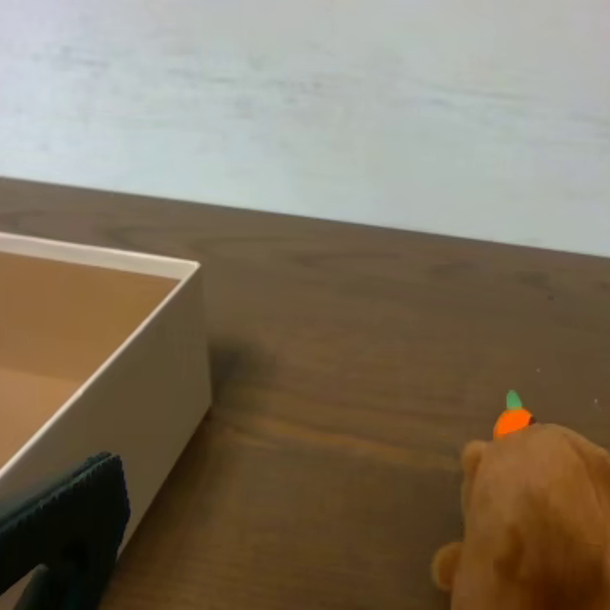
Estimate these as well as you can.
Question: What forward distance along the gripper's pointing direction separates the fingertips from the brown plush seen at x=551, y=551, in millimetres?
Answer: 59 mm

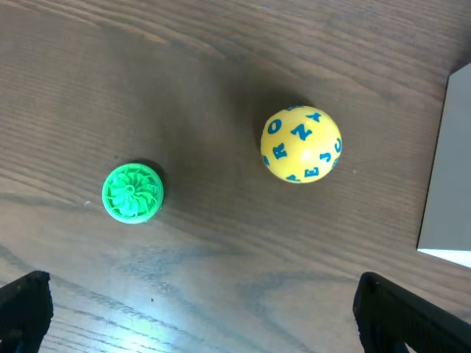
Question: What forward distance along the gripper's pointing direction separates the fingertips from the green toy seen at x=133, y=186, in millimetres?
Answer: 167 mm

